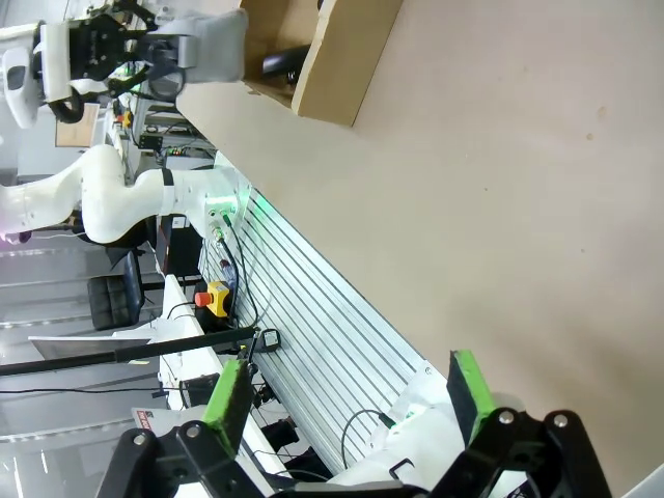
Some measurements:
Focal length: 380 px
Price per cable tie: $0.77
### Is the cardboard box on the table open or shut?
The cardboard box is open at the top.

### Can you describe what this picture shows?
A gripper with green-tipped fingers looks over a beige tabletop with a cardboard box on it, with white robot arms and lab equipment off to the side.

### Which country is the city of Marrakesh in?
Marrakesh is in Morocco.

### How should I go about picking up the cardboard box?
Hold it gently by its sides and keep it level so that whatever is inside doesn't tip out.

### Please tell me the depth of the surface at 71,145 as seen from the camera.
It's 99.1 inches away.

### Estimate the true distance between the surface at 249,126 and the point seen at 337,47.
I get 12.1 inches.

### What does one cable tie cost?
$0.77 each

